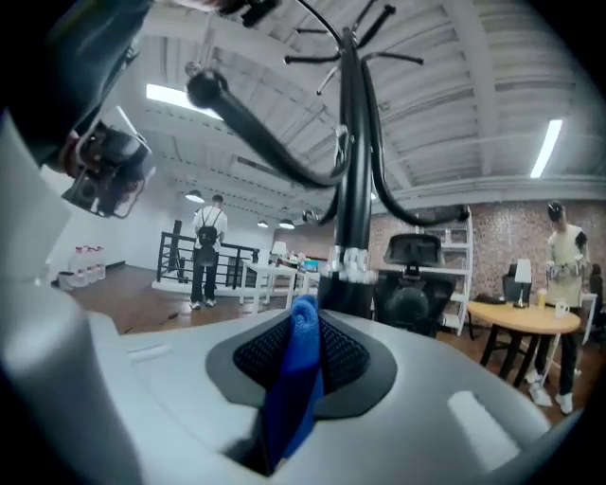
measured depth of point (223, 142) - 7.4 ft
range to point (319, 134) - 6.9 ft
lens-to-point (231, 136) distance - 7.3 ft
point (224, 301) depth - 7.0 ft
distance from point (242, 287) to point (223, 142) - 9.4 ft
point (178, 199) vs point (242, 287) nearer camera - Point (242, 287)
